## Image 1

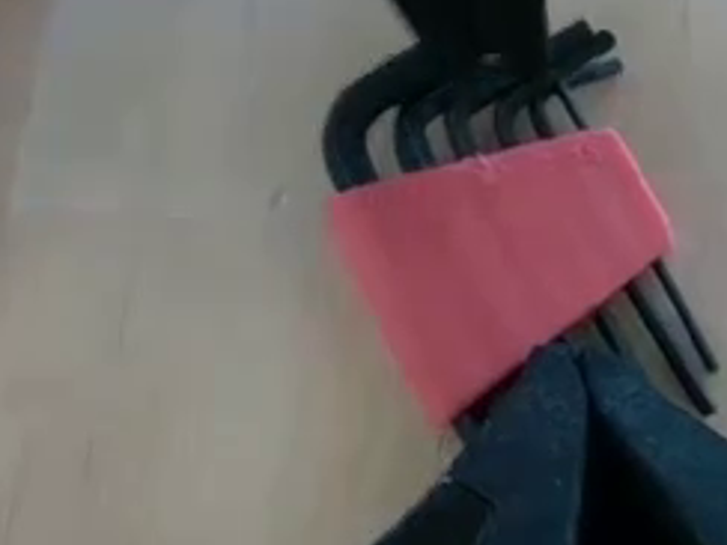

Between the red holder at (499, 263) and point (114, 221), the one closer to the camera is the red holder at (499, 263).
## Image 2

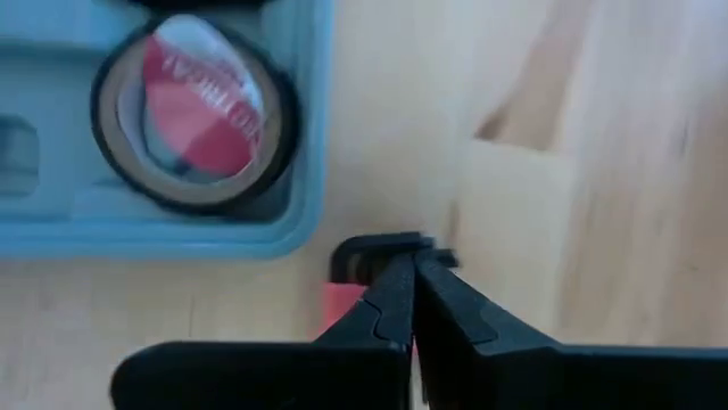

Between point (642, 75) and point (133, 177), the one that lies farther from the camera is point (642, 75).
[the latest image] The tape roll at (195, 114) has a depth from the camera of 8.4cm.
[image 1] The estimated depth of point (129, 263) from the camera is 12.5cm.
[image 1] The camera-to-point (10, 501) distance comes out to 11.9cm.
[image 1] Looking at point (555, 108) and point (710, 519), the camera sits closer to point (710, 519).
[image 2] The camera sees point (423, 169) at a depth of 11.6cm.
